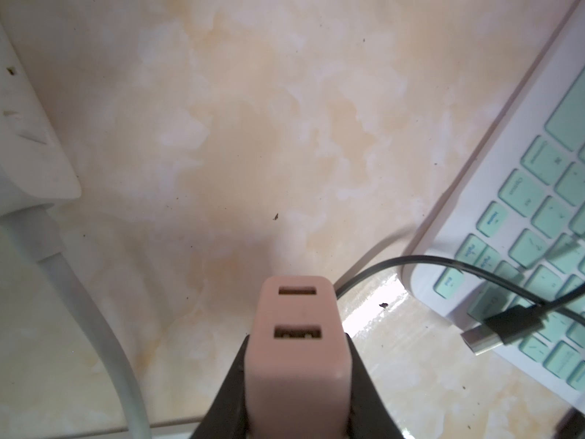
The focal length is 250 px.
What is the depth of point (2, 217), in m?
0.080
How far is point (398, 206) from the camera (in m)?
0.115
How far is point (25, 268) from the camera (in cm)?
11.1
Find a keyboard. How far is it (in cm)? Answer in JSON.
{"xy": [535, 212], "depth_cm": 11.6}
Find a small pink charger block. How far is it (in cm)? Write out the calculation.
Position in the image: (298, 354)
Endpoints: (244, 357), (351, 357)
Span in pixels = 351 - 244 = 107 px
Real span: about 2.5 cm
Depth = focal length * real span / span in pixels = 250 * 2.5 / 107 = 5.8 cm
